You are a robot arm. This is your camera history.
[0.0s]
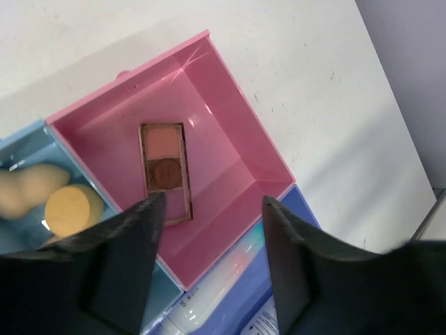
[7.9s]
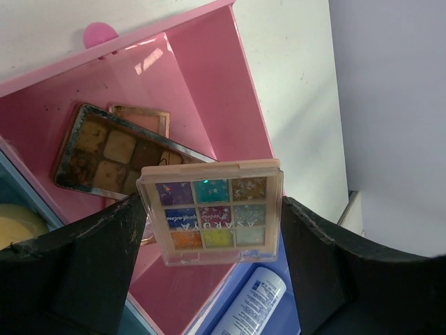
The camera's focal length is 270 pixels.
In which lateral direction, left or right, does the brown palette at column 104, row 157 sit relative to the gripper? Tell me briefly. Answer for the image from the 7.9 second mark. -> Left for the brown palette at column 104, row 157.
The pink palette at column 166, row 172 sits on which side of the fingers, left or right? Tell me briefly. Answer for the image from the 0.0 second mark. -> left
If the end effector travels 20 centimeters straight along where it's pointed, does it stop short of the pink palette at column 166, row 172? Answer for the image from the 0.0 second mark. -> no
